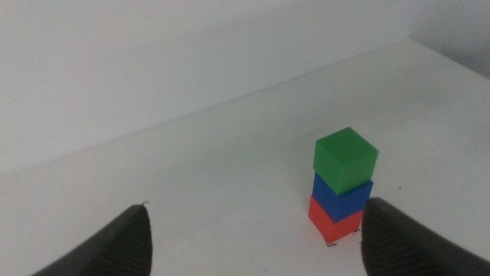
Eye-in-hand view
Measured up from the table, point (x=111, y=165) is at 0.0 cm.
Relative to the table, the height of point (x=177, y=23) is 18.7 cm.
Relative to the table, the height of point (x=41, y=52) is 20.1 cm.
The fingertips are 33.7 cm off the table.
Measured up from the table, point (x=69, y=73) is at 15.6 cm.
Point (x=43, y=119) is 9.0 cm above the table.
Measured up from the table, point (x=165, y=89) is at 7.2 cm.
